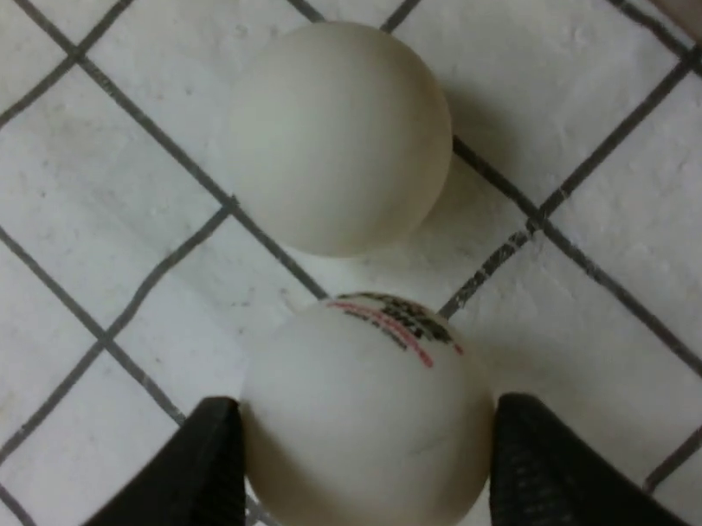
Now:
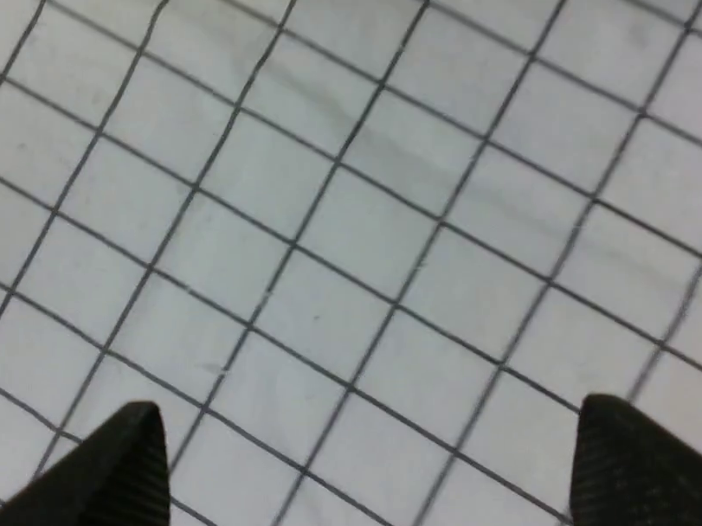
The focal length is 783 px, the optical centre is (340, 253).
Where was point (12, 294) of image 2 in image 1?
out of view
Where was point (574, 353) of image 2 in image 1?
out of view
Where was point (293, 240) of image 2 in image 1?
out of view
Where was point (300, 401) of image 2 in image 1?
out of view
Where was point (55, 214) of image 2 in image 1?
out of view
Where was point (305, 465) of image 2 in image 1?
out of view
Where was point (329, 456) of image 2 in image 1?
out of view
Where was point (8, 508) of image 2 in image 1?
on the gripper
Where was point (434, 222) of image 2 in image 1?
out of view
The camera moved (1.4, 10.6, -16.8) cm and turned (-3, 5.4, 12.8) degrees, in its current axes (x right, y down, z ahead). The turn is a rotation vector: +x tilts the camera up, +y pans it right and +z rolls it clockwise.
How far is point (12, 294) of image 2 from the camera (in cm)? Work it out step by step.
Same point in image 1: out of view, so can't triangulate
Estimated depth: about 33.3 cm
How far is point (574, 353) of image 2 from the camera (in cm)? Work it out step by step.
Same point in image 1: out of view, so can't triangulate
Estimated depth: about 30.6 cm
